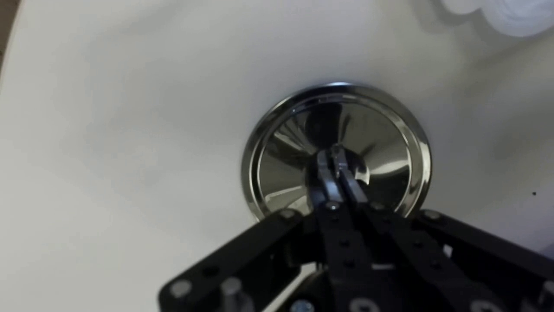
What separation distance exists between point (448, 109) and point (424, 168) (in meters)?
0.032

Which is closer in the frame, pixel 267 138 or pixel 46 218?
pixel 267 138

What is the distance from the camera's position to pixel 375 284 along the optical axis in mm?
79

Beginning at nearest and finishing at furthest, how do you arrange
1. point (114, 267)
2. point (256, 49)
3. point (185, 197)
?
point (256, 49) → point (185, 197) → point (114, 267)

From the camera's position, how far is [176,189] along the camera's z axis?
182 millimetres

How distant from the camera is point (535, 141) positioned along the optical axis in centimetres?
16.3

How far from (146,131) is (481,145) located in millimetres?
175

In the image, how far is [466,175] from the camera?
170 mm

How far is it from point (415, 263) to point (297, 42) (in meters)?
0.108

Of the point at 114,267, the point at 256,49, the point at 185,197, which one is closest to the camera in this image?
the point at 256,49

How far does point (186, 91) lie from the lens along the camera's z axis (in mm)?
162

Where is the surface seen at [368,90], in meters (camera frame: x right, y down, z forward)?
(0.044, -0.033, 0.155)

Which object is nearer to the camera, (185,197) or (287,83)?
(287,83)

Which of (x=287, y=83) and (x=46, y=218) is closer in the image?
(x=287, y=83)

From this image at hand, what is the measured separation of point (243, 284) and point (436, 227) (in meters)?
0.072

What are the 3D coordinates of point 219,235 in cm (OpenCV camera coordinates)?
(-3.5, 4.7, 19.1)

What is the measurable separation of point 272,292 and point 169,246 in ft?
0.348

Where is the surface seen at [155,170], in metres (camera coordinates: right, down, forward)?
(-0.069, 0.007, 0.178)

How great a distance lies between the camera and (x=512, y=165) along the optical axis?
0.549 feet

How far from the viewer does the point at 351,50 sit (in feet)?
0.495

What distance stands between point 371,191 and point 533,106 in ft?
0.291

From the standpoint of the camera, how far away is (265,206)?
0.589 ft

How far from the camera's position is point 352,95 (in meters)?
0.156
